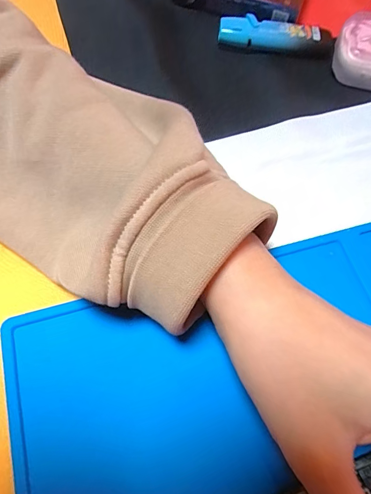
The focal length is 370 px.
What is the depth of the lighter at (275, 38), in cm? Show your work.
Opposite edges: (218, 27), (333, 44)
Real size ~ 8.6 cm
Apparent size = sqrt((333 - 218)**2 + (44 - 27)**2) = 116 px
Distance from the camera = focal length * real size / apparent size = 370 * 8.6 / 116 = 27.4 cm
